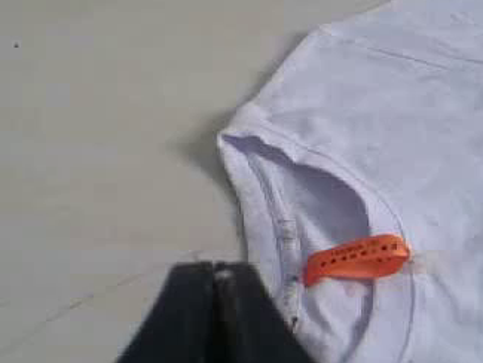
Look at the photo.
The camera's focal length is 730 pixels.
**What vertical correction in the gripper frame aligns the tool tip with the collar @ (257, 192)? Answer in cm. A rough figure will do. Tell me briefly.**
The gripper should go 10 cm down.

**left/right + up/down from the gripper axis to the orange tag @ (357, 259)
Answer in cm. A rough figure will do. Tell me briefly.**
The gripper should go 7 cm right and 10 cm down.

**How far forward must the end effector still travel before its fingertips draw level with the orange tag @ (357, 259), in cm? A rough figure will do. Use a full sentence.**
The approach depth from the fingertips to the orange tag @ (357, 259) is about 19 cm.

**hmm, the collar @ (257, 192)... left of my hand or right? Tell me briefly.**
Measured against the claw, the collar @ (257, 192) lies right.

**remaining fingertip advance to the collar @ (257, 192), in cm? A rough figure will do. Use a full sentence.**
The fingertips would draw level with the collar @ (257, 192) after a forward move of 25 cm.

